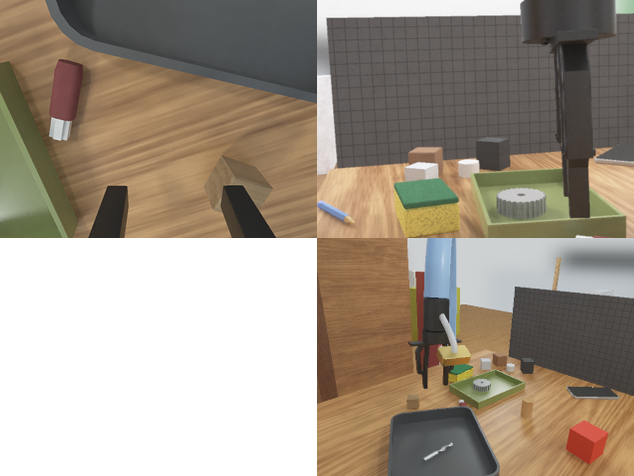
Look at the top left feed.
Guess how far the block at [236, 176] is from the lens. 6.1 inches
Guess how far the plug at [65, 97] is from the lens. 5.9 inches
Guess how far the spot at pixel [195, 49] is from the lens. 6.0 inches
Guess how far the spot at pixel [278, 129] is from the lens. 7.0 inches
Guess how far the spot at pixel [178, 90] is from the lens. 6.5 inches
